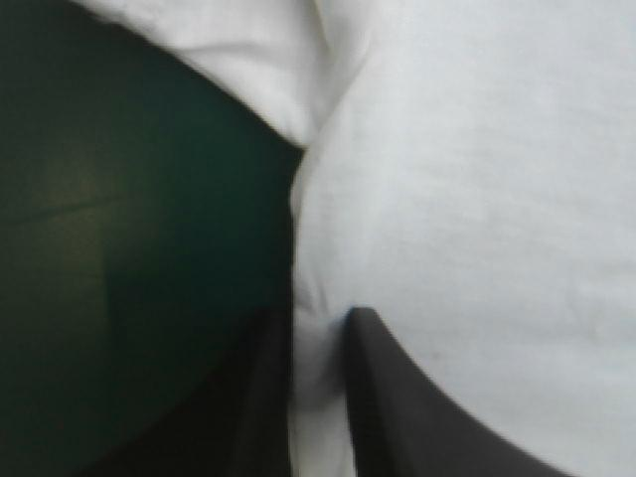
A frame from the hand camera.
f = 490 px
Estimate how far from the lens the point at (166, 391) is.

11.5 cm

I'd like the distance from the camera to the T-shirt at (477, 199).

10.9 cm

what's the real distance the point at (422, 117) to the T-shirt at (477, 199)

2.2 cm

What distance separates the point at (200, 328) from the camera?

11.2 cm

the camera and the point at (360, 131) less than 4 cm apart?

no

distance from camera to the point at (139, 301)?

11.1 cm

